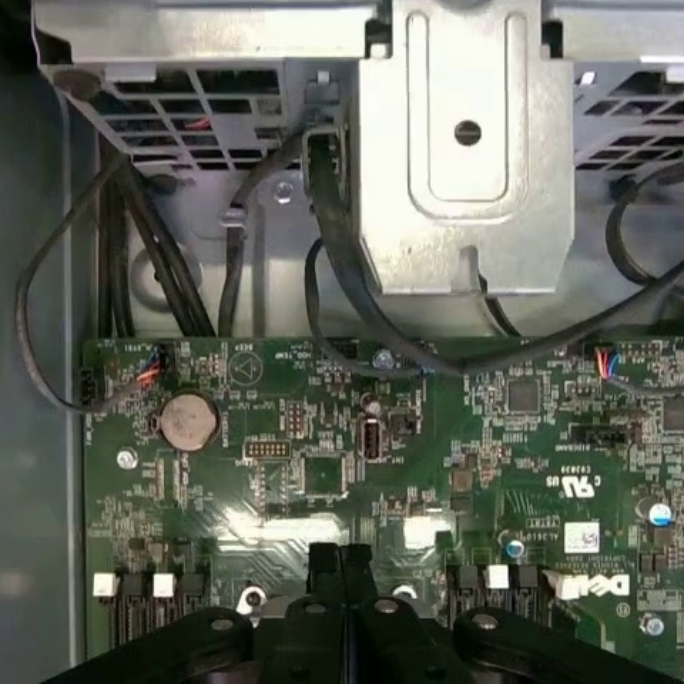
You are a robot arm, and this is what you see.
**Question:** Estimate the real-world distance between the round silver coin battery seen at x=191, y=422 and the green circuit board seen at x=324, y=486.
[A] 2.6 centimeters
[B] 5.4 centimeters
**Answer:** B

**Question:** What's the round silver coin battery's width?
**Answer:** 2.1 centimeters.

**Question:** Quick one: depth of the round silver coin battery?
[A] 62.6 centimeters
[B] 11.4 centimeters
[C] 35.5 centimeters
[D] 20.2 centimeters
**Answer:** D

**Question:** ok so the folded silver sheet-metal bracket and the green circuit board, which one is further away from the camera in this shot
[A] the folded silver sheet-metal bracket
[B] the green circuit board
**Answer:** B

